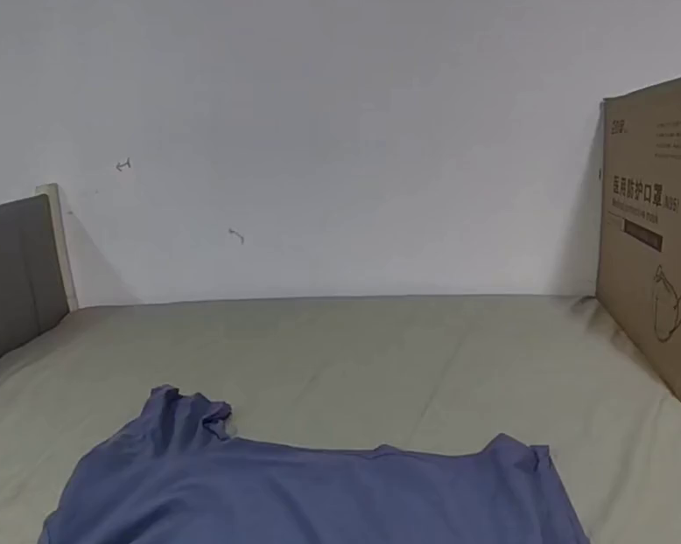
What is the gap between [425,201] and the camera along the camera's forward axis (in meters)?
1.19

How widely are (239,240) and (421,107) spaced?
567mm

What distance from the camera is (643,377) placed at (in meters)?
0.68

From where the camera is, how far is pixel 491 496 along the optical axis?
453 mm

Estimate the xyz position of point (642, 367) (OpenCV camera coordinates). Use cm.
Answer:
(50.5, 15.3, 71.9)

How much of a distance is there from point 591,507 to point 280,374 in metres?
0.54

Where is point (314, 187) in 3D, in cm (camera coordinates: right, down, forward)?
(-6.7, -20.9, 123.4)

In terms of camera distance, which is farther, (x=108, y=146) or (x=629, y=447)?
(x=108, y=146)

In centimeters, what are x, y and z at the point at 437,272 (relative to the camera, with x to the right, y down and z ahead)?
(23.9, -0.1, 122.3)

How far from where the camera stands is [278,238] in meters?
1.28

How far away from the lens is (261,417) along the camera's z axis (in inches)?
27.04

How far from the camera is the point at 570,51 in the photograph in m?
1.03

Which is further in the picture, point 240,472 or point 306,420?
point 306,420

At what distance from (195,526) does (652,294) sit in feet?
2.62

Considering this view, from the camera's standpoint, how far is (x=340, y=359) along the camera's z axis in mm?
861

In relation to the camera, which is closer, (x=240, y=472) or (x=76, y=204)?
(x=240, y=472)

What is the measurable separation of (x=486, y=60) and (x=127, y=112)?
0.94 m

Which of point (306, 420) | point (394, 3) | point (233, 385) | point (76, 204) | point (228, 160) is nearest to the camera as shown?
point (306, 420)

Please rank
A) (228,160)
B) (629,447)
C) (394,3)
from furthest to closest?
(228,160), (394,3), (629,447)

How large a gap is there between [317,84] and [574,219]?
2.324ft

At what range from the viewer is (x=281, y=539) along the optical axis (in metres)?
0.43

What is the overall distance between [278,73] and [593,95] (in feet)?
2.48

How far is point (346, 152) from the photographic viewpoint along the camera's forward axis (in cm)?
119.9
